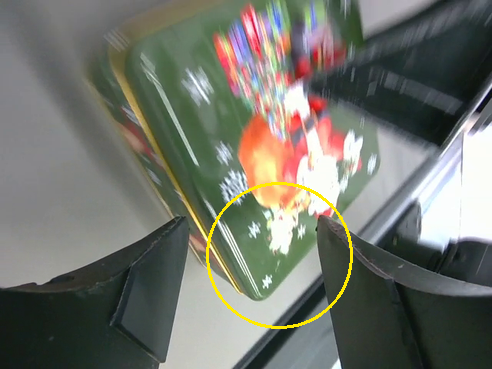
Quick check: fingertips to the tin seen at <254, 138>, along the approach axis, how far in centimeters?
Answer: 4.5 cm
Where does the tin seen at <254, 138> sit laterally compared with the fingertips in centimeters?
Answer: 0.1 cm to the right
